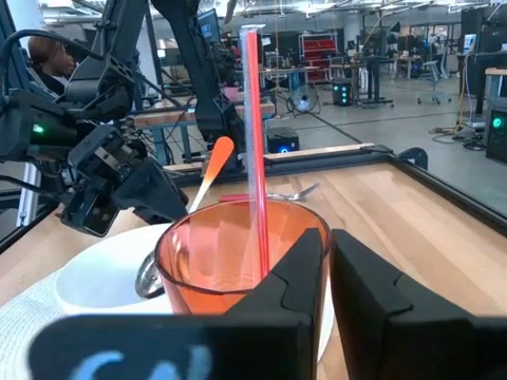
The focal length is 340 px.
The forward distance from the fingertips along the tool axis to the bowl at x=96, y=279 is 10.3 inches.
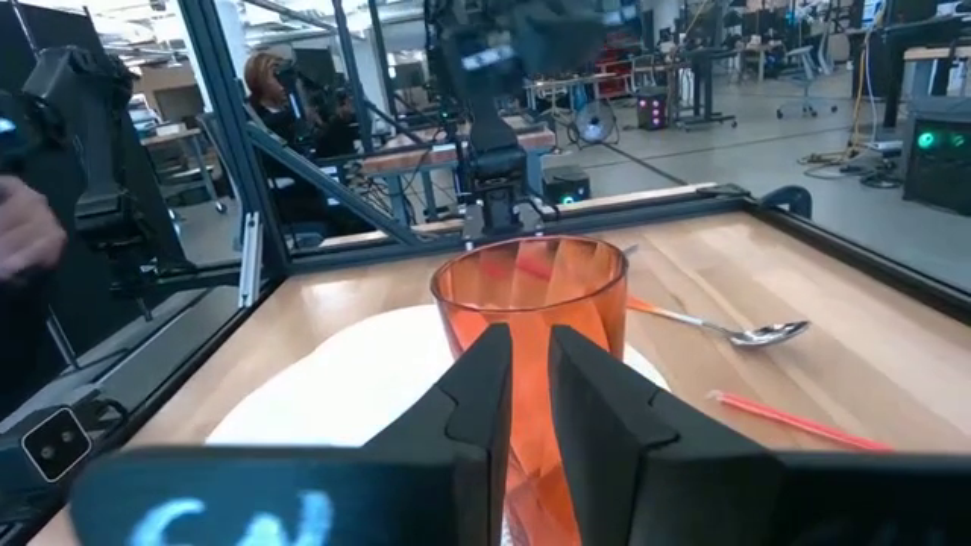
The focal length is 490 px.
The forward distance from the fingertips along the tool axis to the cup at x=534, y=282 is 4.2 inches.
